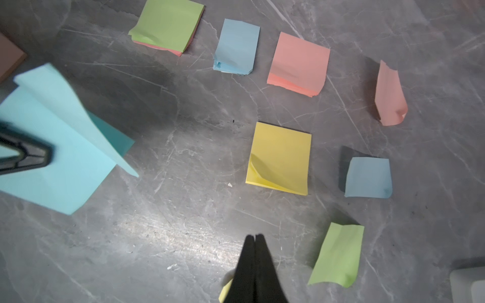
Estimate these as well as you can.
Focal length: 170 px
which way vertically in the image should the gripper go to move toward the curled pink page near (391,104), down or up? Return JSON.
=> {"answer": "up"}
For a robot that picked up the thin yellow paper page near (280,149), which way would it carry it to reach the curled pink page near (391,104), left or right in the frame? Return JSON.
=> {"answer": "right"}
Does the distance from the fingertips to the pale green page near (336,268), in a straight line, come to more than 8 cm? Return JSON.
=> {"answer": true}
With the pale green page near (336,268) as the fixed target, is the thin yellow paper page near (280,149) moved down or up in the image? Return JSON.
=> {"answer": "down"}
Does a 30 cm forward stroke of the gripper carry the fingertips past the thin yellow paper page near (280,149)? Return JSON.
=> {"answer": true}
